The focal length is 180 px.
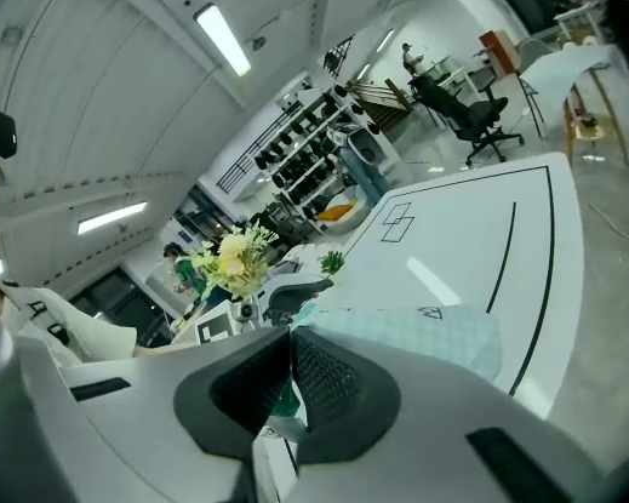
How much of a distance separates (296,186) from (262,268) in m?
2.829

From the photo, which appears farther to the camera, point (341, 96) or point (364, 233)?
point (341, 96)

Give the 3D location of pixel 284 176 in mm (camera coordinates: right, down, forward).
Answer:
(-500, -1271, 2898)

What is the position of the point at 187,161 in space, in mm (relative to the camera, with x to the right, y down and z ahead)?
(-2492, -1762, 2843)

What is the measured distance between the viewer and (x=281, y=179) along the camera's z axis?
9.582 ft

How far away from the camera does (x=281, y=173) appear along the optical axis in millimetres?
2875

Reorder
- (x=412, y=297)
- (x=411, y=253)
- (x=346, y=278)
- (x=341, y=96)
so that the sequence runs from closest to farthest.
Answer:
(x=412, y=297) < (x=411, y=253) < (x=346, y=278) < (x=341, y=96)

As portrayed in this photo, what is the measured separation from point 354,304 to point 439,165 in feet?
8.869

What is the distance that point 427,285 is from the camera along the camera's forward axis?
32.4 centimetres

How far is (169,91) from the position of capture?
123.0 cm

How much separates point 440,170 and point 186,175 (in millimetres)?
4555

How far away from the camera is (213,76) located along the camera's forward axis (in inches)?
54.86

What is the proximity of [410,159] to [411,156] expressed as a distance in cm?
8.4

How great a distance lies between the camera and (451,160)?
6.595 ft

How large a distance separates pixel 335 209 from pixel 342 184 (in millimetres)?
668

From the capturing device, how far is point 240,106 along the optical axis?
2680 millimetres

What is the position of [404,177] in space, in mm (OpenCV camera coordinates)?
(1399, -1108, 2565)

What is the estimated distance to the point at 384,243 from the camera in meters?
0.506

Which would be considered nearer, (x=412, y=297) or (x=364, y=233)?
(x=412, y=297)

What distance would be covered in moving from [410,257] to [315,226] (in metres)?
2.923

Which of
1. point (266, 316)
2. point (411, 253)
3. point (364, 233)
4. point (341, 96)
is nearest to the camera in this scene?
point (266, 316)

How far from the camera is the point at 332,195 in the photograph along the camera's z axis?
3.234 metres

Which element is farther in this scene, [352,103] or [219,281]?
[352,103]
